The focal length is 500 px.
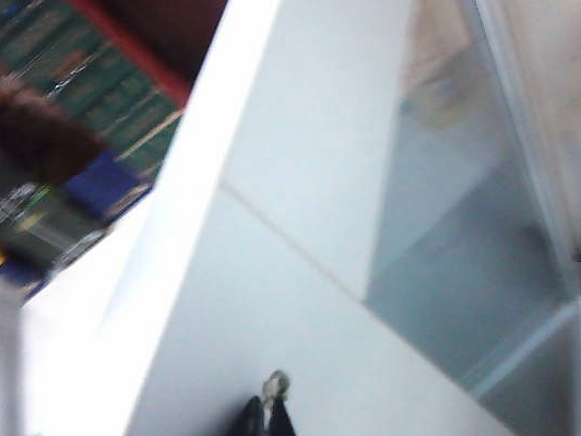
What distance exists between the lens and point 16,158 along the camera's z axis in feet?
4.206

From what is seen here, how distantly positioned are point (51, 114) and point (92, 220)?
0.314 meters

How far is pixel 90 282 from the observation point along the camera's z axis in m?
1.444

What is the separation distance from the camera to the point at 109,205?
1471 mm

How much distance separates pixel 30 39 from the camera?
3.384ft

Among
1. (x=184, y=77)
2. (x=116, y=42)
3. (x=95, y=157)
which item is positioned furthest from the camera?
(x=184, y=77)

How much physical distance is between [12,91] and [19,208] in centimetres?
30.3

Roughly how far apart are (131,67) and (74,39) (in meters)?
0.135

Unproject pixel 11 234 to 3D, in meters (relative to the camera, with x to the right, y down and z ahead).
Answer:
(-0.764, 0.045, 1.400)

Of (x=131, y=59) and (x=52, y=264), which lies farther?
(x=52, y=264)

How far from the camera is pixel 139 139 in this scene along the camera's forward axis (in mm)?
1305

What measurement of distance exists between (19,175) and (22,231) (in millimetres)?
201

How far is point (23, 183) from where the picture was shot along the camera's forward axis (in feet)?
4.249

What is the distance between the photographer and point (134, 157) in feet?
4.407

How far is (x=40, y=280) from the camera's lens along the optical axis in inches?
62.15

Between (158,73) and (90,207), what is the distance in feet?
1.414

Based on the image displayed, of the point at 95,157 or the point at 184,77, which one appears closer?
the point at 95,157

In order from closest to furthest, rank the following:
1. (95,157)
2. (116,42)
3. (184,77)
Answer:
1. (116,42)
2. (95,157)
3. (184,77)

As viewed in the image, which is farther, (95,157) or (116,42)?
(95,157)

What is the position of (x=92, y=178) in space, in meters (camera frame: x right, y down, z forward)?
(-0.541, -0.108, 1.386)

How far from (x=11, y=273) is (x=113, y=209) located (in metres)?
0.368

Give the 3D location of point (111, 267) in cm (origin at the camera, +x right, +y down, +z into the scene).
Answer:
(-50.1, 13.8, 142.0)

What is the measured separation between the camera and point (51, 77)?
3.623 feet
